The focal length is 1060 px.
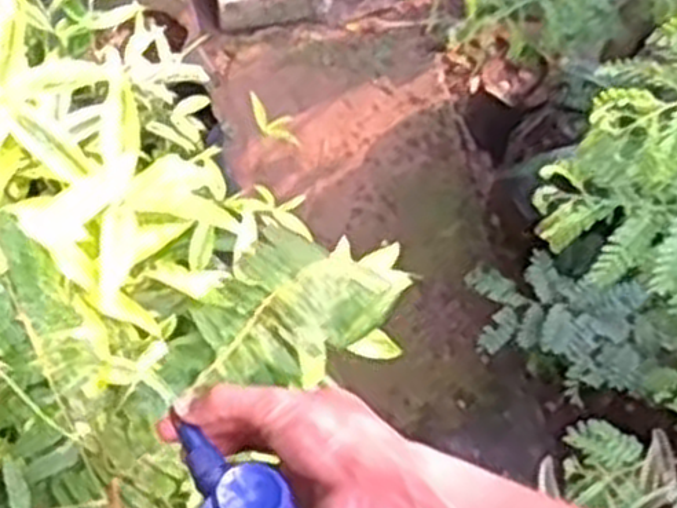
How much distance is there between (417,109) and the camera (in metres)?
1.713

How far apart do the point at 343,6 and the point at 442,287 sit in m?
0.559

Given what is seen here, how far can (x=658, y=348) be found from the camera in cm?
106.1

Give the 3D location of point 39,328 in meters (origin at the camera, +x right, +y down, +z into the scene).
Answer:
(-0.219, 0.055, 0.761)

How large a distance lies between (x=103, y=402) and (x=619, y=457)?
1.455 feet

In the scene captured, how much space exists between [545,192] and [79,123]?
1.447 ft

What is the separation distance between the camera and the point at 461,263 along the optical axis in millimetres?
1587

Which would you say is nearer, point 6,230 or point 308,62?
point 6,230

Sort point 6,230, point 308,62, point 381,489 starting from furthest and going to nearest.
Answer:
point 308,62, point 6,230, point 381,489

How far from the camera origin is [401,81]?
1741mm

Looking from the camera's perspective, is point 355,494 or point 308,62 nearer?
point 355,494

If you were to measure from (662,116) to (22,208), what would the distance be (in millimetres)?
516

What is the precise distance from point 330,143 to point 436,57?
23.3cm

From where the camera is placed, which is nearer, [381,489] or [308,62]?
[381,489]

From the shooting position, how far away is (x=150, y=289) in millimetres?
1075

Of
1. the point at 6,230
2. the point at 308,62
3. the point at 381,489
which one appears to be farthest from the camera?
the point at 308,62

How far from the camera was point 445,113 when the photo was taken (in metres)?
1.703

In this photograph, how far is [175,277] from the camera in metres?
1.064

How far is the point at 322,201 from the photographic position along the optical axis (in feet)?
5.315

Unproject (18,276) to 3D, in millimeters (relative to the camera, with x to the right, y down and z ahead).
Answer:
(-244, 17, 790)

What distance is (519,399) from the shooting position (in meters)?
1.527

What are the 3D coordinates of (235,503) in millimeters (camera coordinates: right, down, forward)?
(-45, 108, 464)

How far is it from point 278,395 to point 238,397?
0.85 inches
